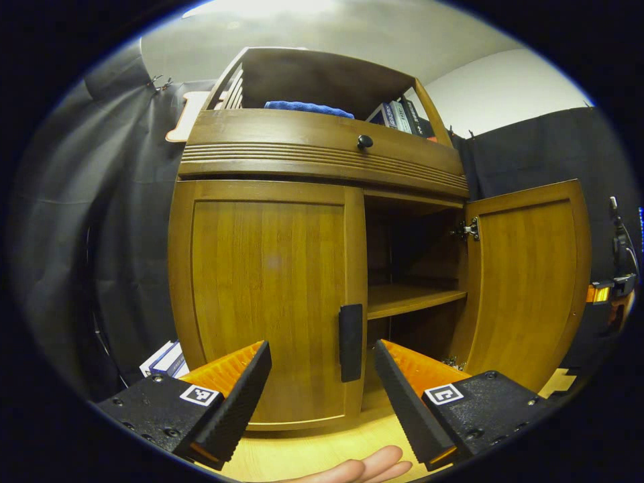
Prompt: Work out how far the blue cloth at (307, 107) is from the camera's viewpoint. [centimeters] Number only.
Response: 32.9

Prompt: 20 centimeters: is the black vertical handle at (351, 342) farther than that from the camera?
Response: Yes.

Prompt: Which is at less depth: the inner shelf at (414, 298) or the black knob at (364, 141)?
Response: black knob

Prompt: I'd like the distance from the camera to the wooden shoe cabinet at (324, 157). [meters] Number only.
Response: 0.291

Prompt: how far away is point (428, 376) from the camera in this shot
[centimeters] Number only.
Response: 8.3

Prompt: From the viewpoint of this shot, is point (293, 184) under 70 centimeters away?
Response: Yes.

